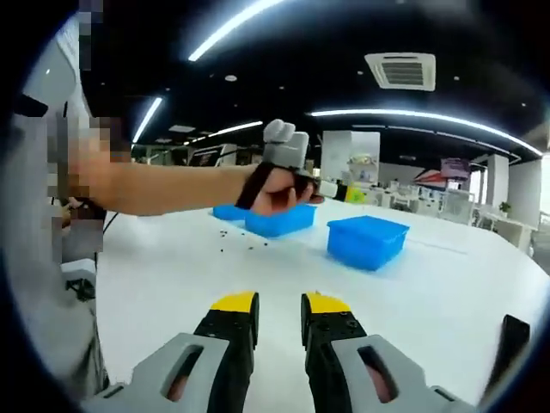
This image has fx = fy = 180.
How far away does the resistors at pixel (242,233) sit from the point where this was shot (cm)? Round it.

40 centimeters

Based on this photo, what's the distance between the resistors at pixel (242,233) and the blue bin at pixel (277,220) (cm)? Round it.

8 centimeters

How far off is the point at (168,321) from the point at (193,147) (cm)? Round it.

555 centimeters

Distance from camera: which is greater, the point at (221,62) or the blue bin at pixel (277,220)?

the point at (221,62)

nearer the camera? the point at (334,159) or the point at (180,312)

the point at (180,312)

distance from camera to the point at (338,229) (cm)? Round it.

30 centimeters

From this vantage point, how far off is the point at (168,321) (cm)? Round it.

12 centimeters

